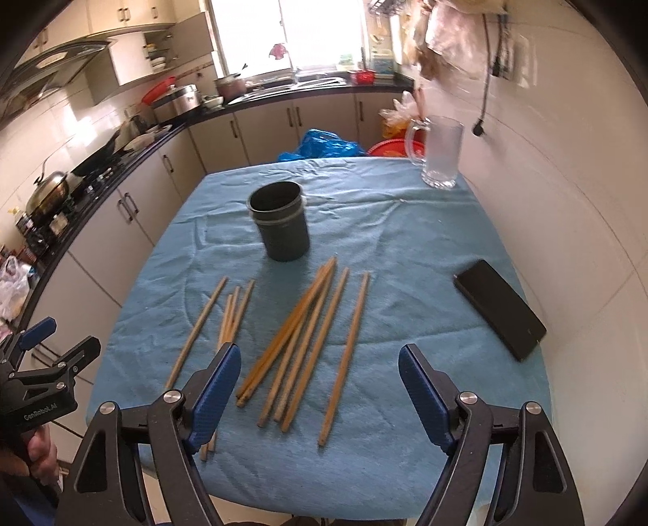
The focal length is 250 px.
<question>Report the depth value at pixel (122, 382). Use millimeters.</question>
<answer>275 mm.</answer>
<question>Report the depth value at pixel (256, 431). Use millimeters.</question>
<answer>236 mm.</answer>
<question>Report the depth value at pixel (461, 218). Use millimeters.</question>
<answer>413 mm.</answer>
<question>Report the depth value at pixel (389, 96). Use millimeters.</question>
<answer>1104 mm.</answer>
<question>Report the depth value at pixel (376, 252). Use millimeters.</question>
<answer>381 mm.</answer>
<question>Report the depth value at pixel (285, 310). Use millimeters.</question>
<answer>336 mm.</answer>
